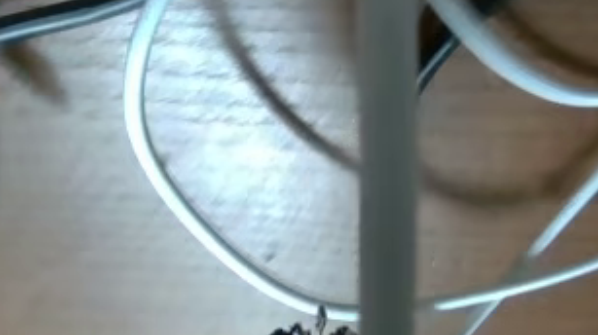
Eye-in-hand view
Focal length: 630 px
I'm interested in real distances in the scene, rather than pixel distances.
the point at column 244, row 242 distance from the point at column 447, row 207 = 4.6 cm
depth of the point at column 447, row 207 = 13.8 cm
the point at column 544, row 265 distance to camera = 14.8 cm
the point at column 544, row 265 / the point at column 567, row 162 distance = 3.0 cm
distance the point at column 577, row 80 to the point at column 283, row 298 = 8.4 cm
